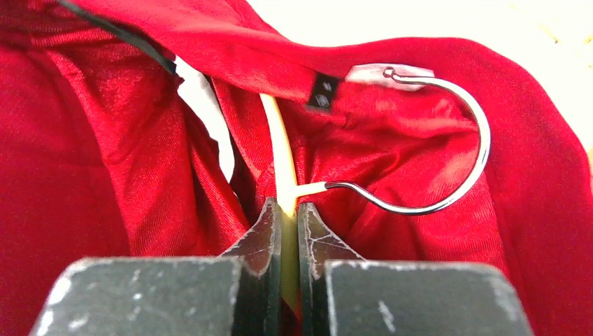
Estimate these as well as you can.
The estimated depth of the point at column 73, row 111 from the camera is 7.5 inches.
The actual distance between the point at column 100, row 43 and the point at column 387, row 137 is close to 7.5 inches.
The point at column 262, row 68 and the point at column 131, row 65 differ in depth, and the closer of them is the point at column 262, row 68.
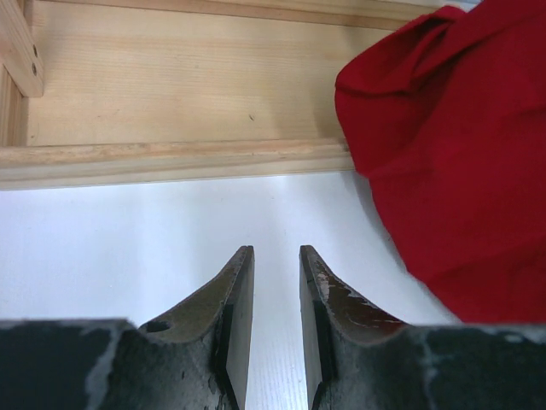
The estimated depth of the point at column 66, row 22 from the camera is 15.7 inches.
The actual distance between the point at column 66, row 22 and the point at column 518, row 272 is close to 19.7 inches.
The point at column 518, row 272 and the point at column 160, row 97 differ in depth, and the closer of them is the point at column 518, row 272.
